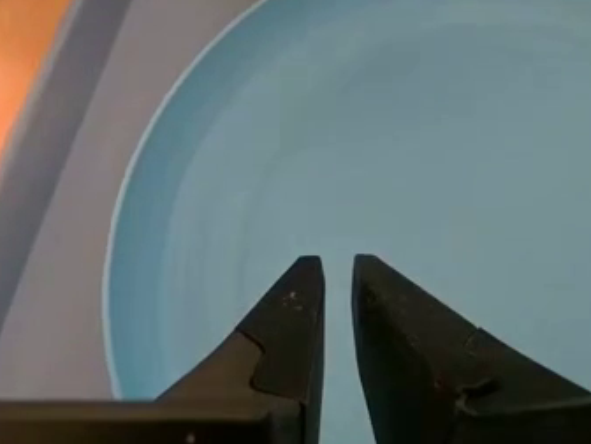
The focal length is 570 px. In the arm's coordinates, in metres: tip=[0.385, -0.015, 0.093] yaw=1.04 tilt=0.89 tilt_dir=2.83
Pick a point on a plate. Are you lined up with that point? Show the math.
Plate: at (519, 106)
Going straight down, the gripper lands at: (388, 381)
Offset right in the image ≈ 0.059 m
Offset up in the image ≈ 0.096 m
Image right, in the arm's axes = (cos(yaw), sin(yaw)) = (cos(1.04), sin(1.04)) = (0.506, 0.862)
Image up, in the arm's axes = (-sin(yaw), cos(yaw)) = (-0.862, 0.506)
Move = offset right × image right + offset up × image up = 0.059 × (0.506, 0.862) + 0.096 × (-0.862, 0.506) = (-0.053, 0.099) m
Goal = tip + move = (0.385, -0.015) + (-0.053, 0.099) = (0.332, 0.084) m
Distance to move = √((-0.053)² + 0.099²) = 0.112 m
Lined up (within 0.02 m)? 0.112 ≥ 0.02, so no
